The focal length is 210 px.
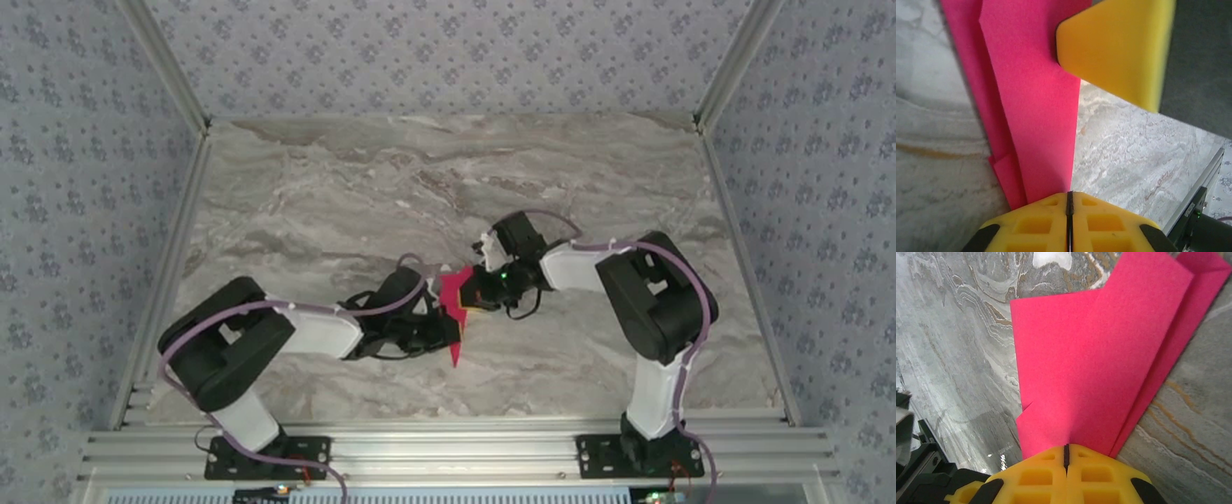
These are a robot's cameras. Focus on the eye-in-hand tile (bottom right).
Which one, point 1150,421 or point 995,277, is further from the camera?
point 995,277

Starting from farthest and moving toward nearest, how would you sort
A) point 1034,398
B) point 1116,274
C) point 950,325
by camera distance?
point 950,325 > point 1034,398 > point 1116,274

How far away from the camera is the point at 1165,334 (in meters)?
0.053

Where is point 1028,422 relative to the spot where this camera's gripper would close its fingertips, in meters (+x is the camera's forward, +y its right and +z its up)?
(0.019, -0.021, 0.011)

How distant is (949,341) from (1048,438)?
0.138 metres

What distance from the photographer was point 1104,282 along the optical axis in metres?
0.062

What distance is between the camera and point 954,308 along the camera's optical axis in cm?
15.5

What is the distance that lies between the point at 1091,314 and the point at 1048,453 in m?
0.055

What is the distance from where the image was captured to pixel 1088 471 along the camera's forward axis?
0.072 m

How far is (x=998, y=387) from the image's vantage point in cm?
13.4

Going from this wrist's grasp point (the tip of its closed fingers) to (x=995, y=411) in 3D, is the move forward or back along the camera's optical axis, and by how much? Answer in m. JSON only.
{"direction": "forward", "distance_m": 0.055}

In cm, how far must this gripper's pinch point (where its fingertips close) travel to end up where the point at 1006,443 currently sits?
7.1

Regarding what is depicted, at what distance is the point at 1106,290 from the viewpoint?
6.1 cm

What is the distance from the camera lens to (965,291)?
133 millimetres

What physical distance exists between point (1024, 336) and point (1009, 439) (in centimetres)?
8.1

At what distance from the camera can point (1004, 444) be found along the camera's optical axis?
15.2 cm

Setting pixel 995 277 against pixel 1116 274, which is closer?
pixel 1116 274

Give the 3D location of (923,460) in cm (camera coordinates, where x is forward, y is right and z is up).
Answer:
(14.2, -9.9, -5.8)

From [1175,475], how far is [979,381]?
13.9 centimetres

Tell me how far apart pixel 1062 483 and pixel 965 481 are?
0.311ft

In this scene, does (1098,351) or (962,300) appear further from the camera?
(962,300)

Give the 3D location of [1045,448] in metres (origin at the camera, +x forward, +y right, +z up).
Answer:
(0.106, -0.010, -0.036)

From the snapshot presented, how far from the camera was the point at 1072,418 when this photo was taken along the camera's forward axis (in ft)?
0.281

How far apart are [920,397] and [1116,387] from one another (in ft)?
1.434

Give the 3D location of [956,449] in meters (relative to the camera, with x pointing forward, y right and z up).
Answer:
(0.280, -0.150, -0.098)

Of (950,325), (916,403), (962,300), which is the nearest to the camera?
(962,300)

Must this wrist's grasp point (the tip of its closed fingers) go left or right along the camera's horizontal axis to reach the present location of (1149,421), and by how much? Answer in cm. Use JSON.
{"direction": "right", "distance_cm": 2.6}
